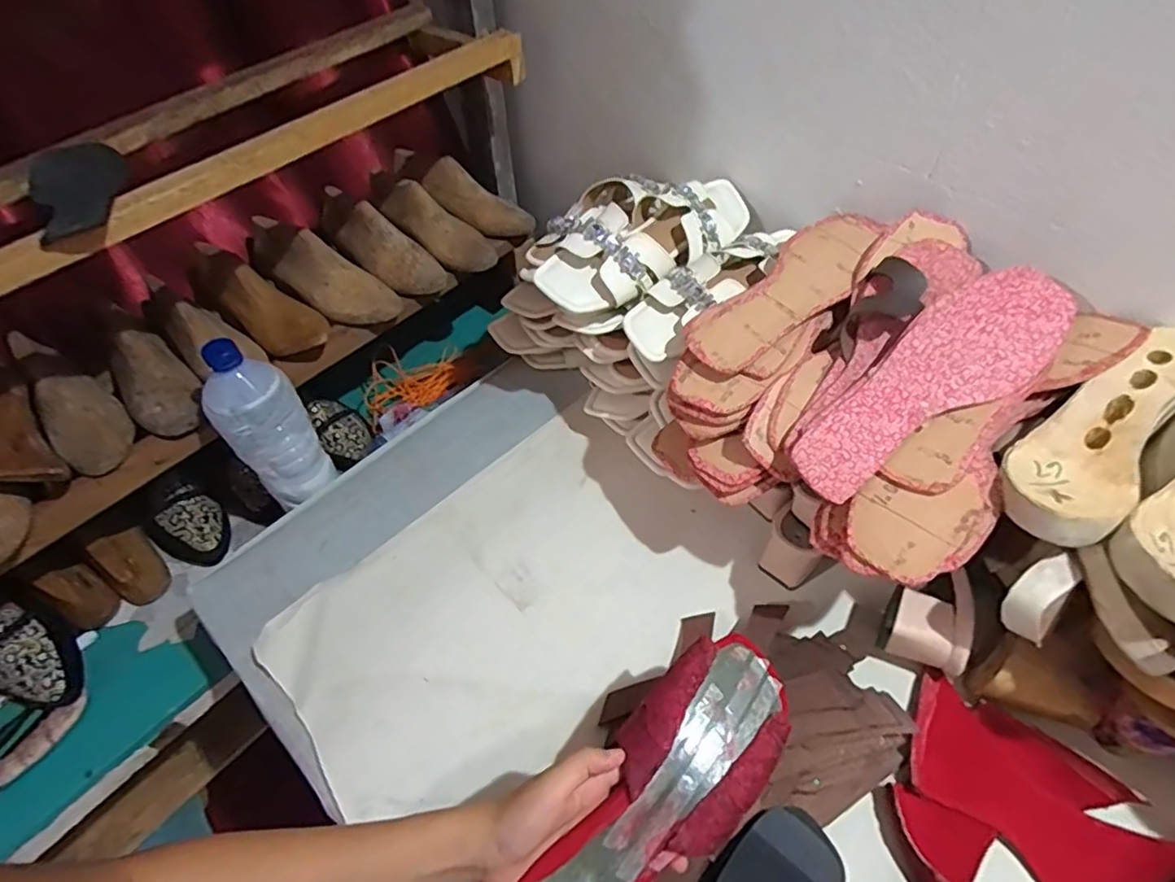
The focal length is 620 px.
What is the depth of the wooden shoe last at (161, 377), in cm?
67.7
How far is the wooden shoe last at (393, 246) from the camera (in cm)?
83.6
